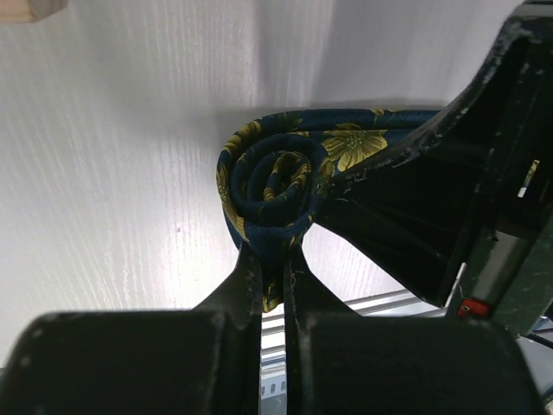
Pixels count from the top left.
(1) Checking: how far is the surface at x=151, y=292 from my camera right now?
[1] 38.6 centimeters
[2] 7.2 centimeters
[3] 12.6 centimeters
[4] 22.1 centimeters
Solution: [4]
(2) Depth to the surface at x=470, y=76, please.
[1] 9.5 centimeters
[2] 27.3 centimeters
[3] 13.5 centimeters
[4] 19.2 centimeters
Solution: [4]
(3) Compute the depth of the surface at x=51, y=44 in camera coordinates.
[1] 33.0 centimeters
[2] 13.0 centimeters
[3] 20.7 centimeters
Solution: [2]
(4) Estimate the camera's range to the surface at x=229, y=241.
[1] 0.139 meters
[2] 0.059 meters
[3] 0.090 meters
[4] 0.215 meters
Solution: [4]
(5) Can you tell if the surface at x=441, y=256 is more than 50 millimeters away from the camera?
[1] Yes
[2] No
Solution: [1]
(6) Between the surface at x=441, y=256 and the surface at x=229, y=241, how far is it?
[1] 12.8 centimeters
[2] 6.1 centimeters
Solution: [1]
